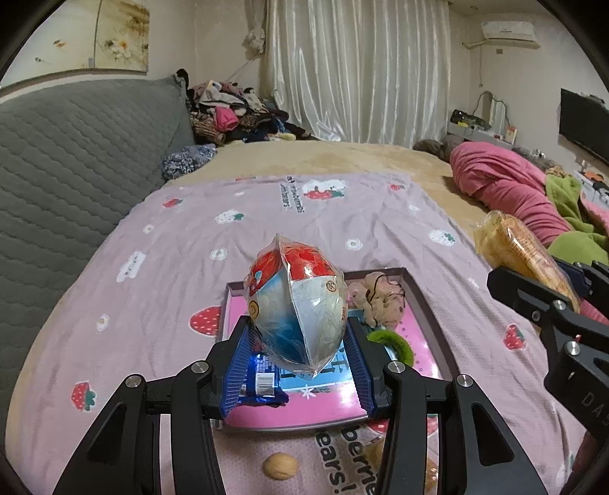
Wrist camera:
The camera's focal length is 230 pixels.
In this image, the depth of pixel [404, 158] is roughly 110.6 cm.
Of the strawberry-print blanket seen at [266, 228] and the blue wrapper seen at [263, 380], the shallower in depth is the blue wrapper.
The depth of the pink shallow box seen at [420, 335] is 31.1 cm.
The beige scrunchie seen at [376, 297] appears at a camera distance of 31.9 cm.
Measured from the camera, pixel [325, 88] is 186.4 cm away.
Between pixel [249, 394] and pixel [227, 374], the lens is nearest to pixel [227, 374].
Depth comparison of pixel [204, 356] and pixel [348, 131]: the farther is pixel [348, 131].
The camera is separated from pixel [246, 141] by 149.3 cm.
